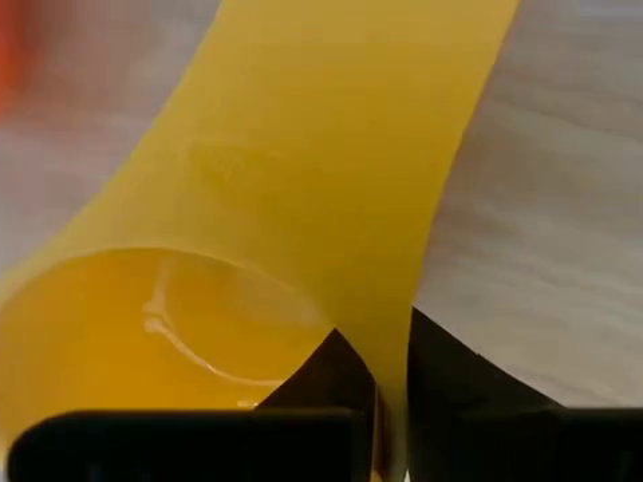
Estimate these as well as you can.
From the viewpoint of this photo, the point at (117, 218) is 12.3 centimetres away.
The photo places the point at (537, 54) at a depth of 8.5 centimetres.
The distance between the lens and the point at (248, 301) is 12.4 centimetres.
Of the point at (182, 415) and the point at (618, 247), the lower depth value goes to the point at (182, 415).
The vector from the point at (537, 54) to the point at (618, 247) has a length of 4.8 centimetres.
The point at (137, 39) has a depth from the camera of 10.5 centimetres.
